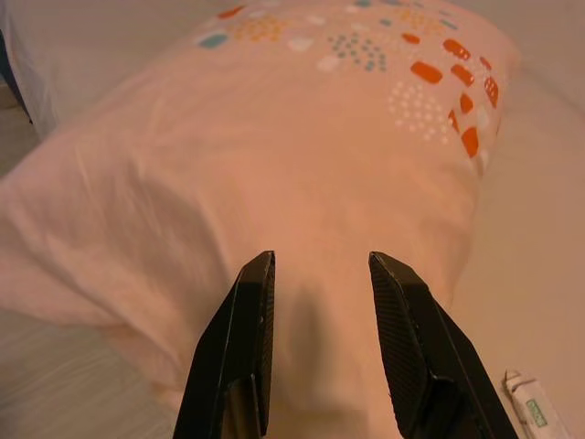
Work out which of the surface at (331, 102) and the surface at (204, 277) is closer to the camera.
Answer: The surface at (204, 277).
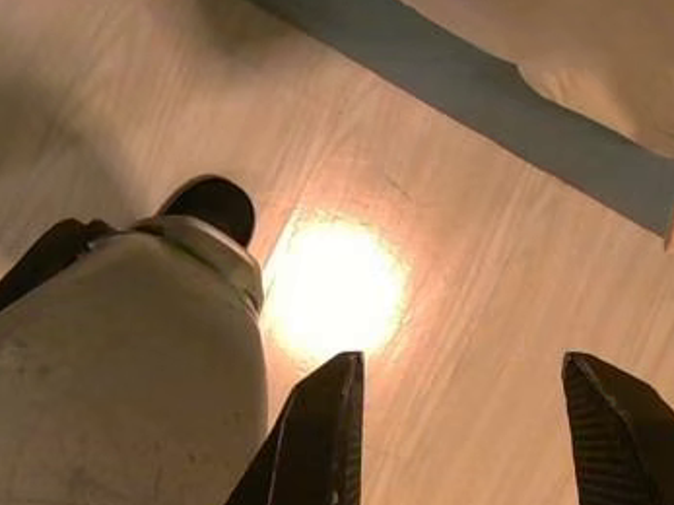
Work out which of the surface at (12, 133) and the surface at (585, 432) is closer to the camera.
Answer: The surface at (585, 432).
